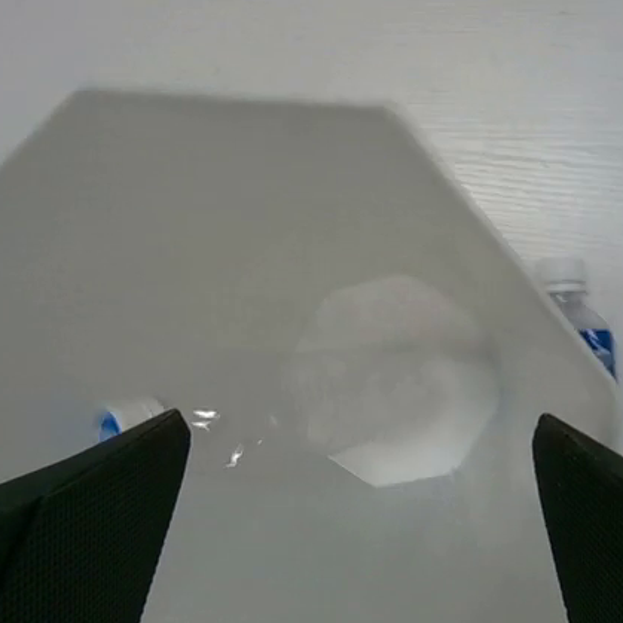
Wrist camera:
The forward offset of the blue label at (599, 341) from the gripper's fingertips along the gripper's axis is 18.2 centimetres.
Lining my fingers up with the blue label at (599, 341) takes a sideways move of 15.3 centimetres to the right.
